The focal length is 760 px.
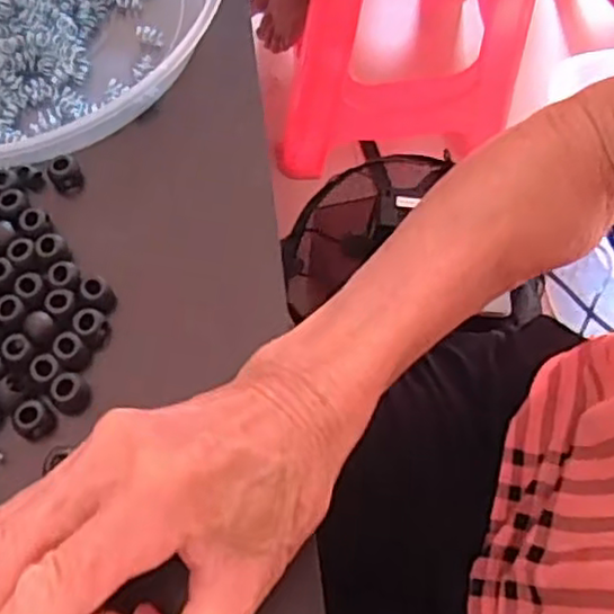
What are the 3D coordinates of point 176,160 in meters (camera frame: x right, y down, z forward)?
(-0.070, -0.078, 0.386)

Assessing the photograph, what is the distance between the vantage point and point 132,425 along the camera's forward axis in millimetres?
250

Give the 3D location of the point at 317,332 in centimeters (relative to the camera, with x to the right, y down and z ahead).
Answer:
(0.2, 0.8, 31.6)

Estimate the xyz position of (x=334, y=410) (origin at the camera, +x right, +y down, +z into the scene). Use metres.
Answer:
(0.008, 0.036, 0.289)

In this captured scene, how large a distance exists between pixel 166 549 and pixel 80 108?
0.231m

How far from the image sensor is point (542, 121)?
38.0 centimetres

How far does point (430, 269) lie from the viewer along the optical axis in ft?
1.108

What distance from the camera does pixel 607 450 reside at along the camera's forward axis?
0.420 m

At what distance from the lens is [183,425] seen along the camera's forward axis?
10.10 inches

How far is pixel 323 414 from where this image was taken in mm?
287

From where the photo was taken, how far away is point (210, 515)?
0.804 ft

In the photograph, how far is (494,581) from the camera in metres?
0.445

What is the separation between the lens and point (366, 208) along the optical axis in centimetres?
84.7
